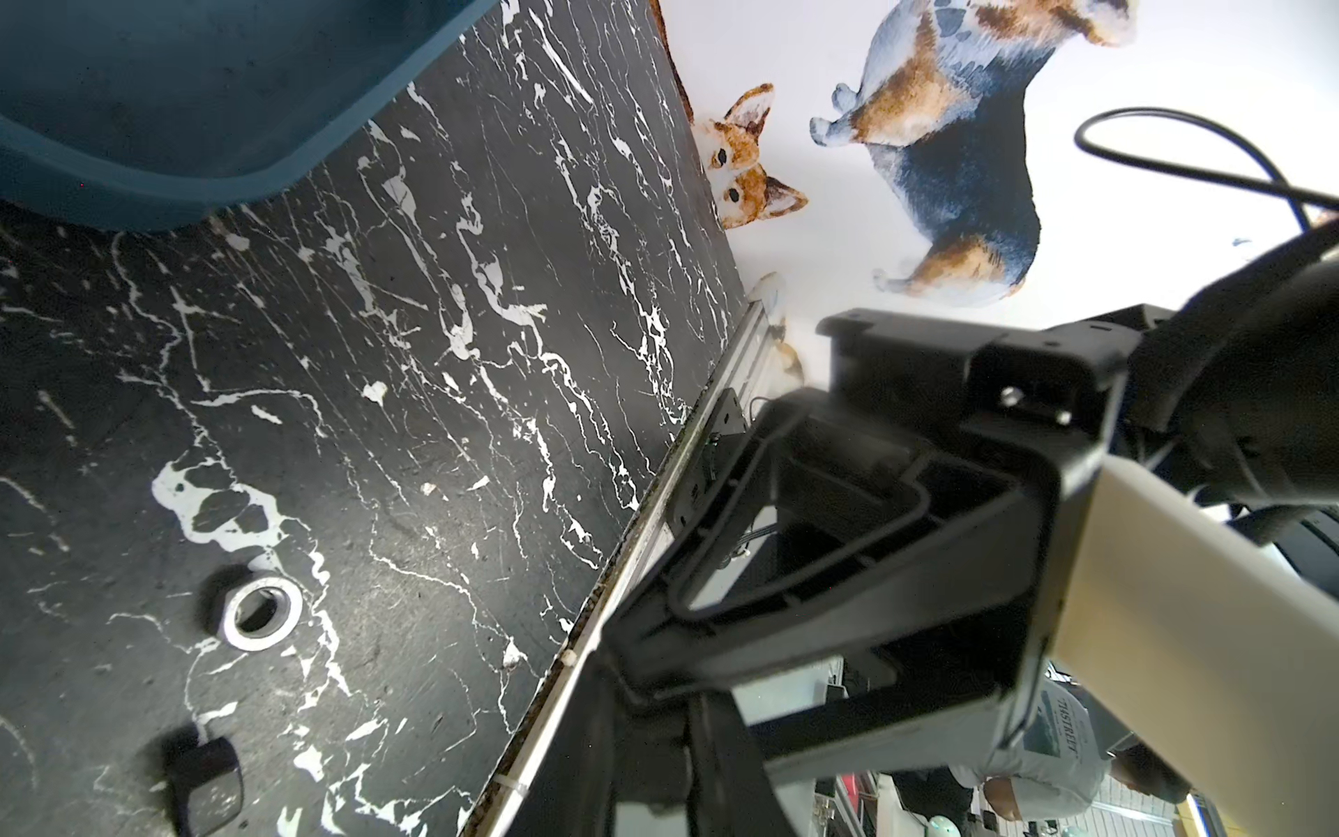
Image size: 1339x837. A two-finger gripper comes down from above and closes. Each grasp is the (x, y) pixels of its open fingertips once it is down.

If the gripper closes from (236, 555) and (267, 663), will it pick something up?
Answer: Yes

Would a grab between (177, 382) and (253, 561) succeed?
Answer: No

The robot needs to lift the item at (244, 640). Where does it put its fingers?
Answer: [[208, 684], [292, 544]]

